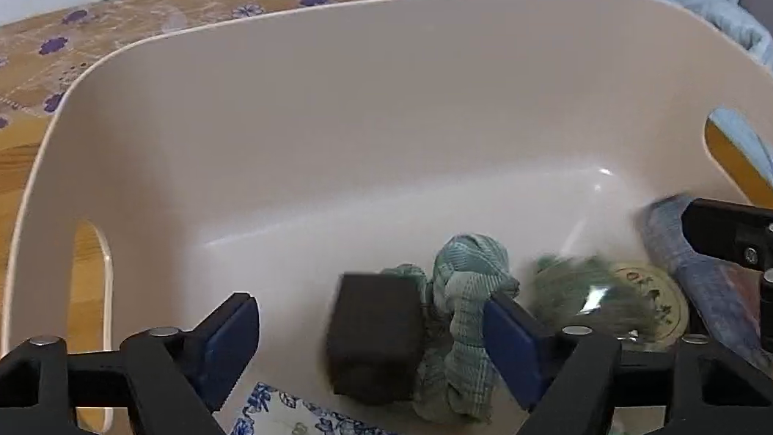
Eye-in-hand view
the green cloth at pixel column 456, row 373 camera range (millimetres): 178
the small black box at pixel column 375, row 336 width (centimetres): 3
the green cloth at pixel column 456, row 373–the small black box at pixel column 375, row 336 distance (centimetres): 3
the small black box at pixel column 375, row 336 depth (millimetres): 184
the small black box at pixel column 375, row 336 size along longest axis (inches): 2
